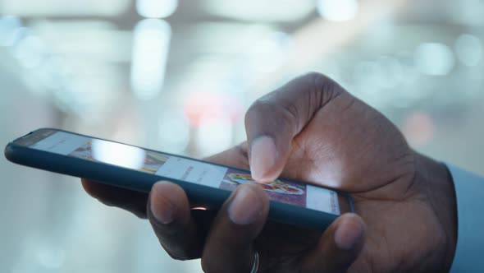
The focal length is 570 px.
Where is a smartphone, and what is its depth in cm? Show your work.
Pixel: (172, 170)
Edges: (10, 143), (352, 210)
Size in the image = sqrt((352 - 10)^2 + (210 - 143)^2) = 349 px
True size ≈ 14.5 cm
Depth = focal length * true size / size in the image = 570 * 14.5 / 349 = 23.7 cm
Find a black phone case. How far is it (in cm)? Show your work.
Pixel: (148, 181)
Edges: (5, 149), (352, 210)
Size in the image = sqrt((352 - 5)^2 + (210 - 149)^2) = 352 px
True size ≈ 14.2 cm
Depth = focal length * true size / size in the image = 570 * 14.2 / 352 = 23.0 cm
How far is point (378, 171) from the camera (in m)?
0.29
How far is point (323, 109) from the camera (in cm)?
29.4
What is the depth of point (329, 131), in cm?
28.9
